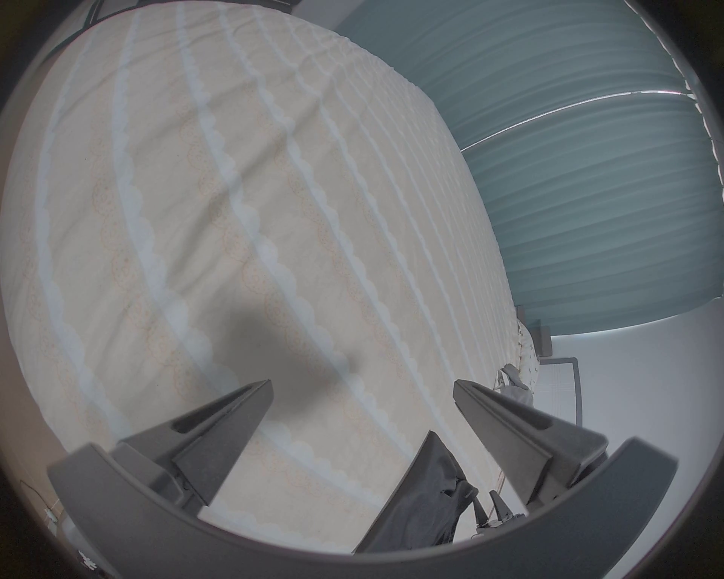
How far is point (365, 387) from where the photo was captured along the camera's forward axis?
183 mm

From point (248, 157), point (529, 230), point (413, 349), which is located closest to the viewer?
point (248, 157)

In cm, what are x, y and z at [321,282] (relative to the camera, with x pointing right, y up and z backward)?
(-3.5, 0.6, -16.9)

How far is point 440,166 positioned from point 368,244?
47.0 cm

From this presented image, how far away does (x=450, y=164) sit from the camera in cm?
57.8

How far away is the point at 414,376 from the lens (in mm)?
239

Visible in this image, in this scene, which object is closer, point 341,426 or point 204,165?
point 204,165

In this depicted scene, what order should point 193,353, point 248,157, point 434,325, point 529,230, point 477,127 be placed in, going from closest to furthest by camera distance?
point 193,353 → point 248,157 → point 434,325 → point 477,127 → point 529,230

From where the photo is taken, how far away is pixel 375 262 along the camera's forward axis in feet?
0.722

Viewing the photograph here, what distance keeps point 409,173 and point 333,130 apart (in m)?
0.173

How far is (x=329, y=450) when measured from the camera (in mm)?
142

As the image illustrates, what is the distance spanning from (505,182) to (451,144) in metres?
0.647

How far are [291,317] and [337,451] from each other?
0.430 feet

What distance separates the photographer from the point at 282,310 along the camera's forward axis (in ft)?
0.463

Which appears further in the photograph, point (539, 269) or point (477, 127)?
point (539, 269)

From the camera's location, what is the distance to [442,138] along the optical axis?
644 mm

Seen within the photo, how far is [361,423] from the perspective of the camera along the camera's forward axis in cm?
17.1

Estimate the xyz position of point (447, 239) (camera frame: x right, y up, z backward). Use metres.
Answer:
(0.181, 0.106, -0.388)

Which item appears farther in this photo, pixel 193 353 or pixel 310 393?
pixel 310 393

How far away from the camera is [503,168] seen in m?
1.008

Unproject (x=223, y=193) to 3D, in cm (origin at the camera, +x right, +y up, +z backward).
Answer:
(-10.3, 7.2, -11.9)

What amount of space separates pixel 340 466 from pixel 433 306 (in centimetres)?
24.7

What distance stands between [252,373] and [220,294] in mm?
58
